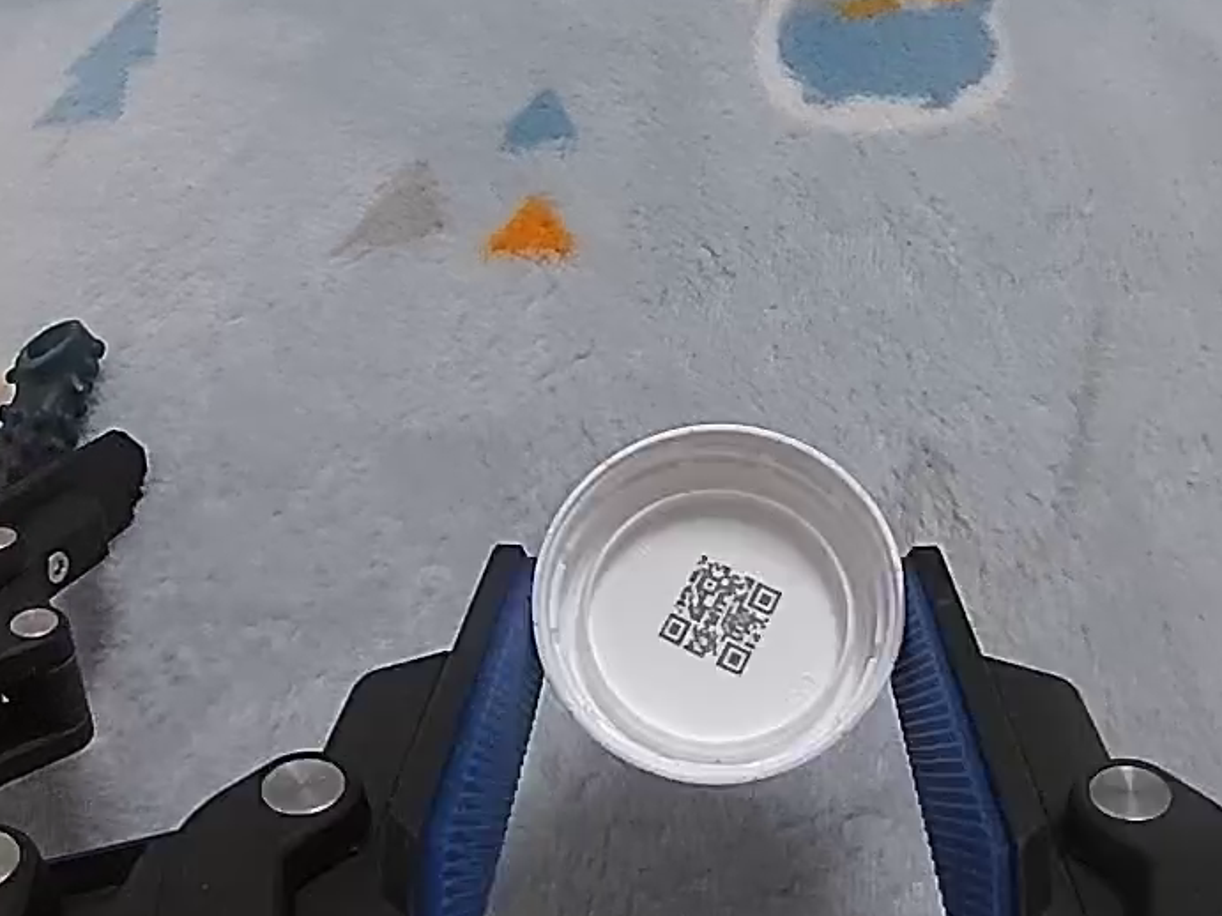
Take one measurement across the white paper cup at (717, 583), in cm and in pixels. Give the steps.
True size ≈ 4.1 cm
Edge pixels: (717, 425), (717, 784)
Size in pixels = 784 − 425 = 359 px
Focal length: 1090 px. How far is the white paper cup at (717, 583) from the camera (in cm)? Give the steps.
Distance = focal length × true size ÷ size in pixels = 1090 × 4.1 ÷ 359 = 12.4 cm
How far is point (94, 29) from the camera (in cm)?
27.1
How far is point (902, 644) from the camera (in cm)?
11.3
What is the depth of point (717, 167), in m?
0.207
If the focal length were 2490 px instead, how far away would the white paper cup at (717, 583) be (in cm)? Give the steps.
Distance = focal length × true size ÷ size in pixels = 2490 × 4.1 ÷ 359 = 28.4 cm
